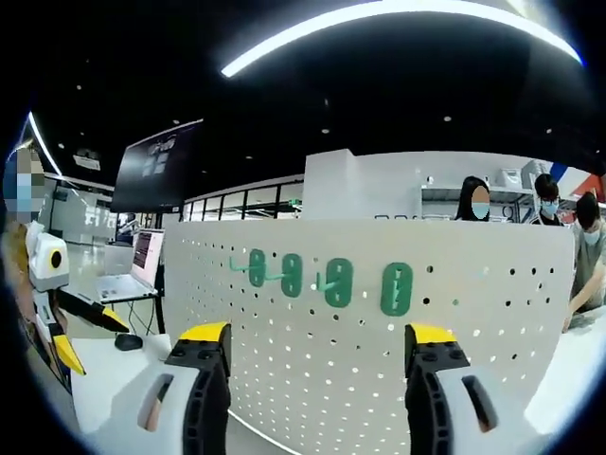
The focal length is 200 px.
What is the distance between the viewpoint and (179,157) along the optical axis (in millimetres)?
559

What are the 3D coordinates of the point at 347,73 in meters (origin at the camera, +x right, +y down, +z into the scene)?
(0.355, -1.728, 1.651)

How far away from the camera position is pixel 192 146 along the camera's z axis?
0.561 meters

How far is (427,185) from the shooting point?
1844 mm

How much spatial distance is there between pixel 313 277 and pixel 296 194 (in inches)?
149.52

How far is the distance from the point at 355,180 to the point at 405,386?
2.872m

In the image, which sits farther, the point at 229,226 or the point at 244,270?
the point at 229,226

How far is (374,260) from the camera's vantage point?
161mm

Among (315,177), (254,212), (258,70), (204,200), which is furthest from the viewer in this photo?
(204,200)

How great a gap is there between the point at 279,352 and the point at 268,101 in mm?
2742

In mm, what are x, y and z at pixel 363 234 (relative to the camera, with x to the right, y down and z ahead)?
(42, 2, 169)

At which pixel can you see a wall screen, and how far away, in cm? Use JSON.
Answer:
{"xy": [156, 167], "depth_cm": 57.0}

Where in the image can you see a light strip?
(399, 6)

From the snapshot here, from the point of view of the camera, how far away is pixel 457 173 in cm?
210.0

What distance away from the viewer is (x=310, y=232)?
195 millimetres

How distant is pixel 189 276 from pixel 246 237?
18.6 centimetres

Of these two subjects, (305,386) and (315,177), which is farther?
(315,177)

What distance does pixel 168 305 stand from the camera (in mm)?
389

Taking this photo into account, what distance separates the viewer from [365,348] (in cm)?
15.4
